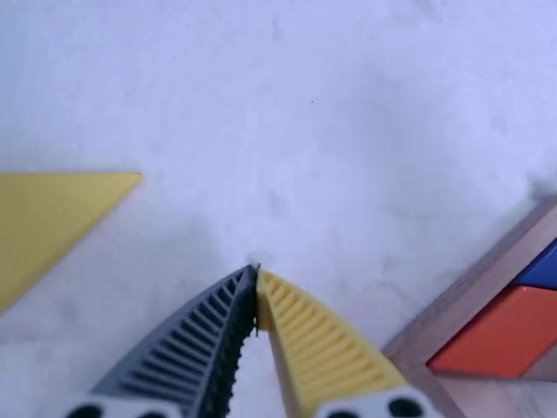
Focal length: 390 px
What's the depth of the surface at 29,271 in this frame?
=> Estimated at 13 centimetres.
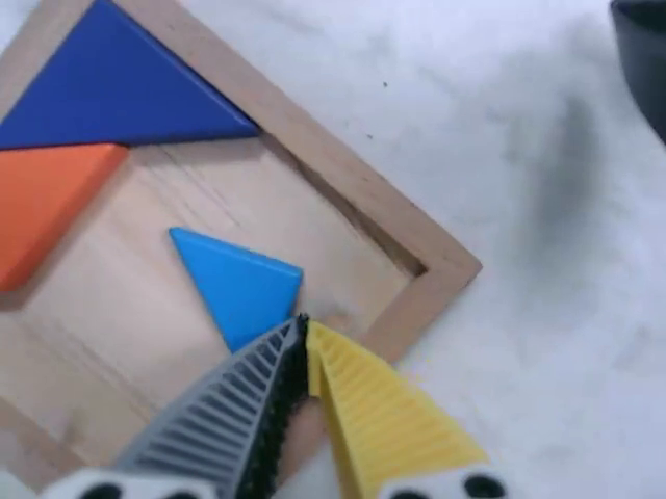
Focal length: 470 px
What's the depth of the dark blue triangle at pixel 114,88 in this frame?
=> Estimated at 12 centimetres.
